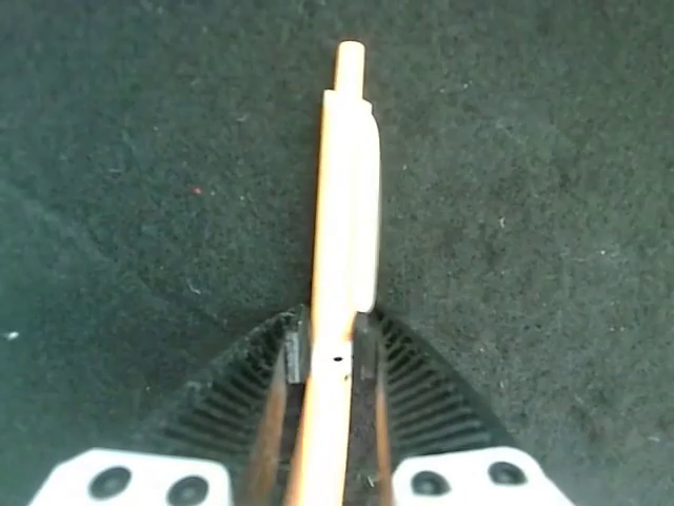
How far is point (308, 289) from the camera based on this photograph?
15.5cm

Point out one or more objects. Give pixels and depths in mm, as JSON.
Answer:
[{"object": "pen", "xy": [342, 191], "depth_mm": 139}]

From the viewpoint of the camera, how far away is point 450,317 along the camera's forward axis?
158mm

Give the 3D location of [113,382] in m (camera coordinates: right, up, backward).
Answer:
(-0.077, -0.042, -0.154)

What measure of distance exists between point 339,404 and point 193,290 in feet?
0.194

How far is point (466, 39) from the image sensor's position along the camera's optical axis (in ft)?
0.488

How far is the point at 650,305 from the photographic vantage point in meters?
0.158

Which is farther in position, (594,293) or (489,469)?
(594,293)

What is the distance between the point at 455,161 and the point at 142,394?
0.414ft

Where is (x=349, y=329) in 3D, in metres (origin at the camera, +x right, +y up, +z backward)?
(-0.001, -0.022, -0.137)

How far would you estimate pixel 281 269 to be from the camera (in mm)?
153

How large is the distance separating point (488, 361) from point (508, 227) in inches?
1.77

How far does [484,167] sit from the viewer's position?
0.504 feet

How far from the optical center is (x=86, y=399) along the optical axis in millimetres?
154

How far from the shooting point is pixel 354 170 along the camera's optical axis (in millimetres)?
143

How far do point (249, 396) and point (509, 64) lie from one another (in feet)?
0.408

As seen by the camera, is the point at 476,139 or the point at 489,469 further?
the point at 476,139

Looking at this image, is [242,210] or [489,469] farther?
[242,210]
